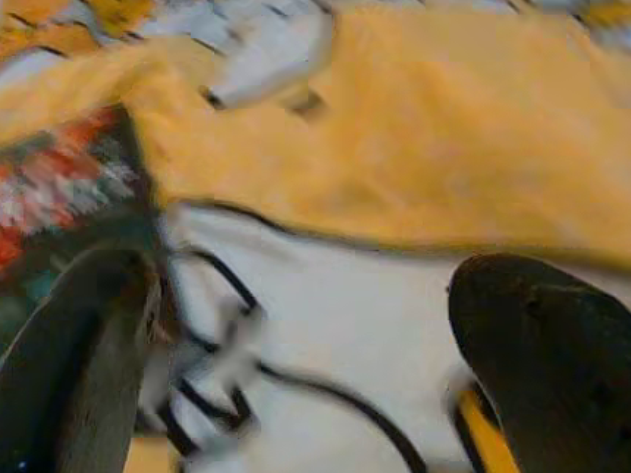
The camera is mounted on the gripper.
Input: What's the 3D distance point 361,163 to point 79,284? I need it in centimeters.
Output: 21.7
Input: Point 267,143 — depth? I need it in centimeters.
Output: 31.1
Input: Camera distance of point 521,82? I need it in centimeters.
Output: 25.9
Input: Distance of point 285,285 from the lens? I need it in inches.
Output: 10.3
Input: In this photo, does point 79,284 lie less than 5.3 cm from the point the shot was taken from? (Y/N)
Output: N
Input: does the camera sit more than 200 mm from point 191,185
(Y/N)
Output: Y
